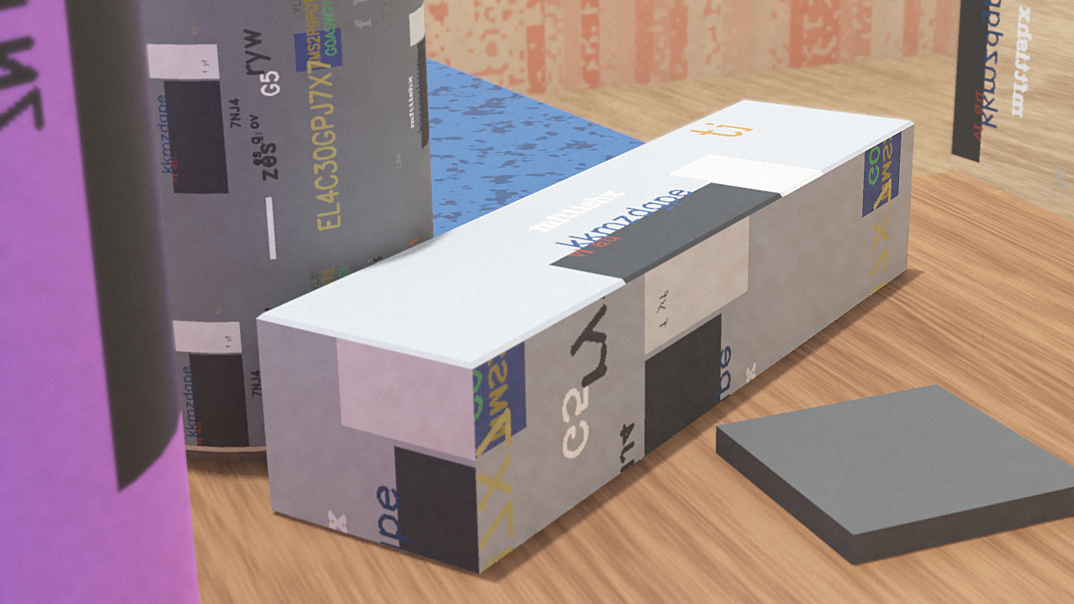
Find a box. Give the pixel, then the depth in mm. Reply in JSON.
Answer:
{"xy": [574, 328], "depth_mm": 321}

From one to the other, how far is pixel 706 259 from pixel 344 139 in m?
0.077

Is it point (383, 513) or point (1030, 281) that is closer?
point (383, 513)

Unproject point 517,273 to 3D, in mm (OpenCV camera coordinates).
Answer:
(-4, -5, 338)

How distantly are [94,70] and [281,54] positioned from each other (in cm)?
14.3

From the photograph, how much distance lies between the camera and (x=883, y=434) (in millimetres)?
346

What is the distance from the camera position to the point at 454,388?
0.979 ft

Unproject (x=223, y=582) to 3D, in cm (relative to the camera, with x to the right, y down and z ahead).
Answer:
(-5.4, 4.8, 30.8)

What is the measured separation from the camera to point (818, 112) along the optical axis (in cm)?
45.1

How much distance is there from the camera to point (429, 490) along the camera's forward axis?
309 mm

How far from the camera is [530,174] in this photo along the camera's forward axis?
0.550 m

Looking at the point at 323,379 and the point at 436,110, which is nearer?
the point at 323,379

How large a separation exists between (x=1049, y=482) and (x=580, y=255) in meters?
0.097

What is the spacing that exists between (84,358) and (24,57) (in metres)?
0.033

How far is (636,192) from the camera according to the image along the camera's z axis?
387 millimetres

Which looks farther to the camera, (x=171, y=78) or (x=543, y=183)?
(x=543, y=183)

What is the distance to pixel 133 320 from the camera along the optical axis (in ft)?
0.643

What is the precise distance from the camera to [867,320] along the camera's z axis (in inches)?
16.65
